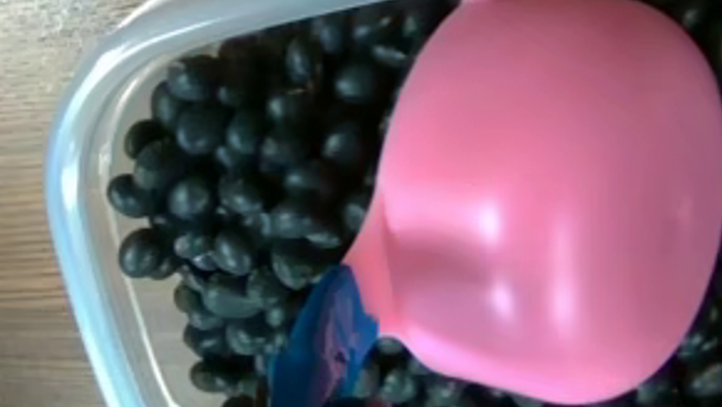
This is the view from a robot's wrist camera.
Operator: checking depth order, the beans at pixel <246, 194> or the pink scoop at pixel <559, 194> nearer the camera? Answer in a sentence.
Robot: Of the beans at pixel <246, 194> and the pink scoop at pixel <559, 194>, the camera is closer to the pink scoop.
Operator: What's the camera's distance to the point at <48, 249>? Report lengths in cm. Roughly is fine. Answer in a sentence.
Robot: The point at <48, 249> sits 24 centimeters from the camera.
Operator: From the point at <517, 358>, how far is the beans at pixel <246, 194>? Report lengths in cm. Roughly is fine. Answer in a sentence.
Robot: Taking depth into account, the point at <517, 358> and the beans at pixel <246, 194> are 5 centimeters apart.
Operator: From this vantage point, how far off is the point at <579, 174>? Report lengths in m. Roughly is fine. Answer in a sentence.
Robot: The camera is separated from the point at <579, 174> by 0.12 meters.
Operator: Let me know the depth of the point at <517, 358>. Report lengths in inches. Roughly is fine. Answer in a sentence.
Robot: Relative to the camera, the point at <517, 358> sits at a depth of 5 inches.
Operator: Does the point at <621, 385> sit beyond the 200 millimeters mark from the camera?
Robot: no
